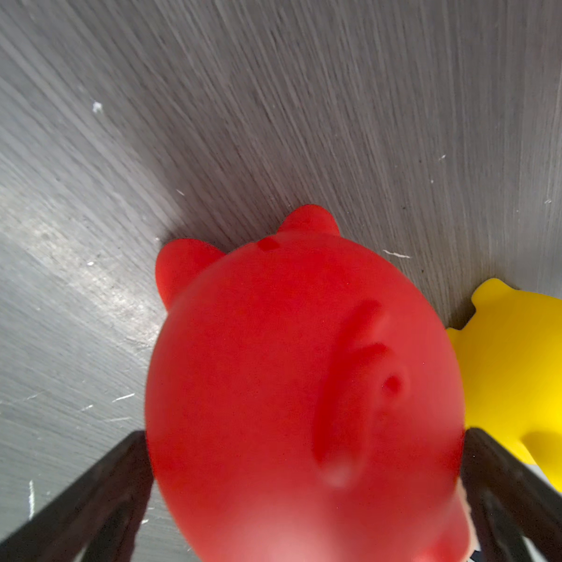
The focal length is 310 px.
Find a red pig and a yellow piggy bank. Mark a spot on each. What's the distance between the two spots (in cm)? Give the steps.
Red pig: pixel (306, 393), depth ~ 7.1 cm
Yellow piggy bank: pixel (546, 367), depth ~ 19.2 cm
Offset in the image plane ~ 15.2 cm
Depth offset = 19.2 - 7.1 = 12.1 cm
Total distance = sqrt(offset in the image plane**2 + depth offset**2) = sqrt(15.2**2 + 12.1**2) = 19.4 cm
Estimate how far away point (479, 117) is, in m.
0.161
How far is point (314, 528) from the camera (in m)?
0.067
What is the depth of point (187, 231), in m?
0.135
